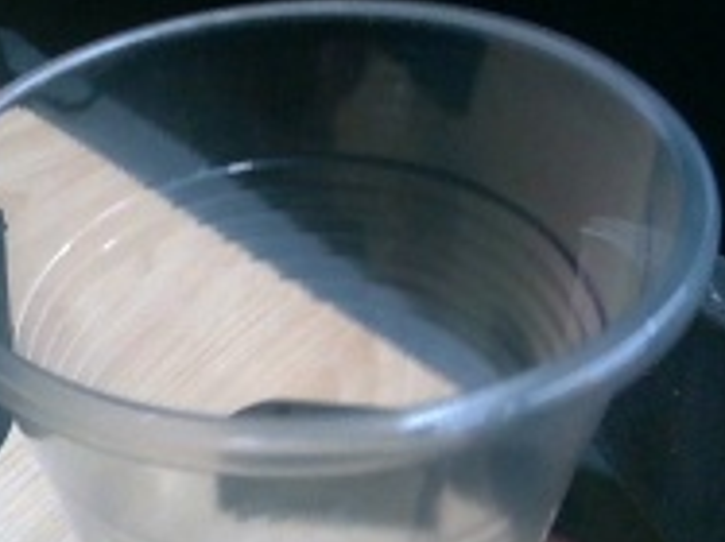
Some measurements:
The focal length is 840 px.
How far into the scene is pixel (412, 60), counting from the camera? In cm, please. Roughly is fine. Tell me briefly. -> The distance between the lens and pixel (412, 60) is 10 centimetres.
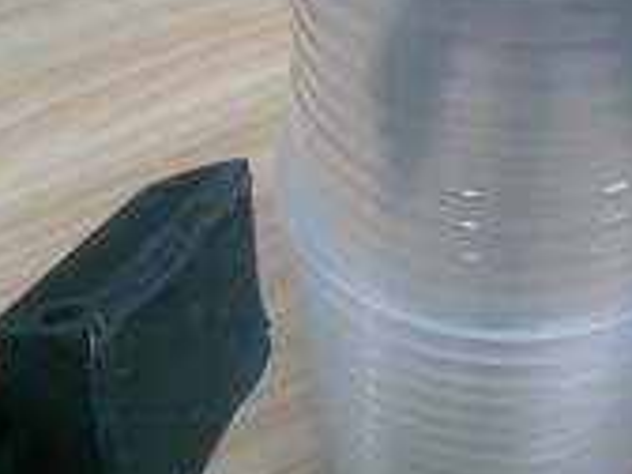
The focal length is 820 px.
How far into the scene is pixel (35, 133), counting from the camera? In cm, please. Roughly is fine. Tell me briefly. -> The distance between the lens and pixel (35, 133) is 29 centimetres.
